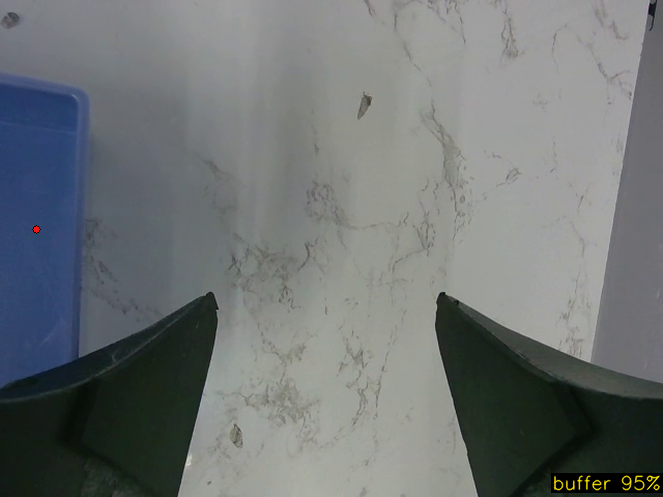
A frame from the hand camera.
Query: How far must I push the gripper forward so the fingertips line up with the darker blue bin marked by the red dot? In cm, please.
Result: 2.2
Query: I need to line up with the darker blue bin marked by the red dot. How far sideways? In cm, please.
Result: 10.7 left
